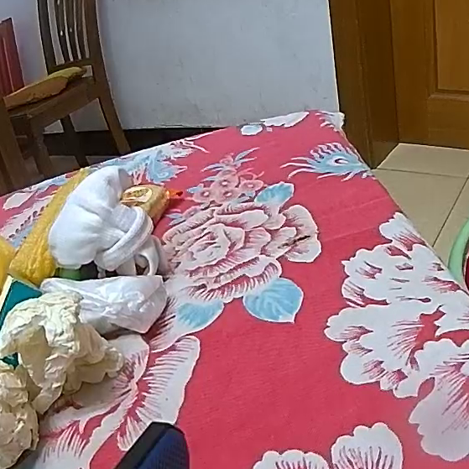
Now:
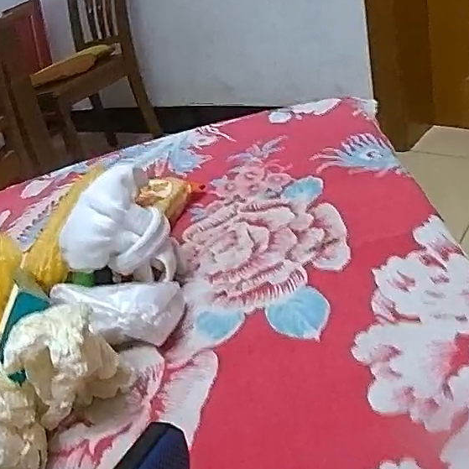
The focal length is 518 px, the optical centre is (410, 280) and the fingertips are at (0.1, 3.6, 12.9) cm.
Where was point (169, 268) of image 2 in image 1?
[152, 264]
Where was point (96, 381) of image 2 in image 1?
[84, 365]
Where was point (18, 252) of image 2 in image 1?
[9, 248]
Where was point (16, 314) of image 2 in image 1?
[10, 303]
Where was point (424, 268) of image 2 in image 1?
[389, 258]
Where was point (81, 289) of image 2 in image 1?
[70, 282]
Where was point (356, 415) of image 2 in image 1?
[330, 387]
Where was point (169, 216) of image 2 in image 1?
[151, 216]
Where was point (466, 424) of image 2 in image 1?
[433, 391]
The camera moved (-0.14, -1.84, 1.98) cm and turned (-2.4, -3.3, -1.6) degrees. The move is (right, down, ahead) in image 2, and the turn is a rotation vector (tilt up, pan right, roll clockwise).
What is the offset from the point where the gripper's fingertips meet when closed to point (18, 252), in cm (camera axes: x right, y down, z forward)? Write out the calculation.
Same point in image 1: (9, 248)
Lens distortion: too large to triangulate
Depth by eye ≈ 22.5 cm
Right of the camera ≈ -21.7 cm
Down from the camera ≈ -1.5 cm
Offset = (right, down, depth) - fingertips = (-21.7, -1.5, 22.5) - (0.1, 3.6, 12.9) = (-21.8, -5.1, 9.6) cm
Is that point where the fingertips would close? no
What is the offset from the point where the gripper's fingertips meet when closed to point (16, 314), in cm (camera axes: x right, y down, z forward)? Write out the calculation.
Same point in image 1: (10, 303)
Lens distortion: too large to triangulate
Depth by eye ≈ 18.8 cm
Right of the camera ≈ -18.3 cm
Down from the camera ≈ 1.6 cm
Offset = (right, down, depth) - fingertips = (-18.3, 1.6, 18.8) - (0.1, 3.6, 12.9) = (-18.4, -2.0, 5.9) cm
Is that point where the fingertips would close? no
